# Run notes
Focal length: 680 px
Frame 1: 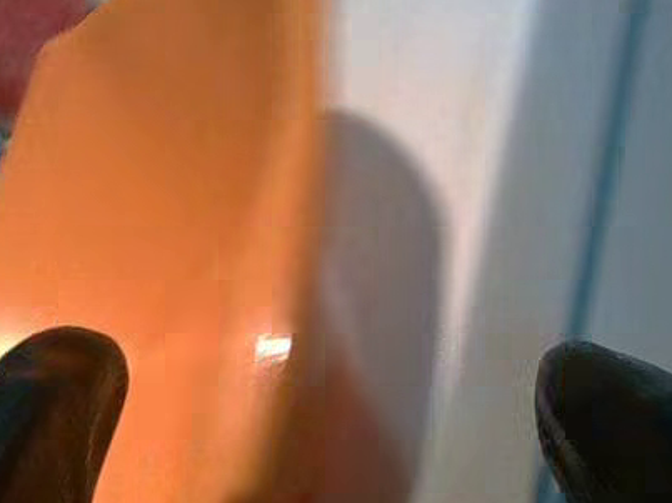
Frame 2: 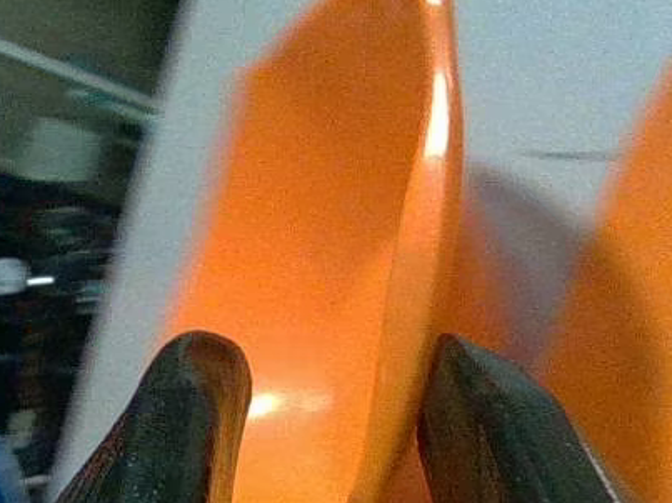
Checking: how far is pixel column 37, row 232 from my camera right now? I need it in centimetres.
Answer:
79.0
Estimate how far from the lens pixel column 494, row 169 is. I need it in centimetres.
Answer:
16.1
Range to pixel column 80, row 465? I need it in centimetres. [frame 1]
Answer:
8.1
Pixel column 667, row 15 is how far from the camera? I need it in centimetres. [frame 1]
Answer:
21.3
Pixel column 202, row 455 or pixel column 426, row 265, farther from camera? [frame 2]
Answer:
pixel column 426, row 265
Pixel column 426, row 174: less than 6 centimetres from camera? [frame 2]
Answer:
no
